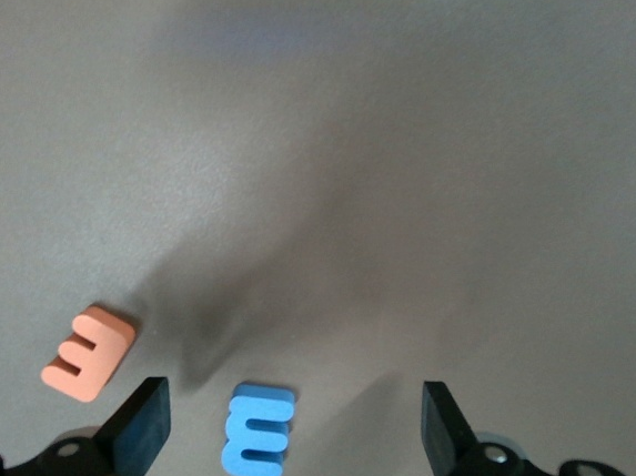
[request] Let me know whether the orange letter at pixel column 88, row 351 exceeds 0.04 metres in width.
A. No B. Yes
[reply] A.
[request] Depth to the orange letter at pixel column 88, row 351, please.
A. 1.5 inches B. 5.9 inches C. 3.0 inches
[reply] B.
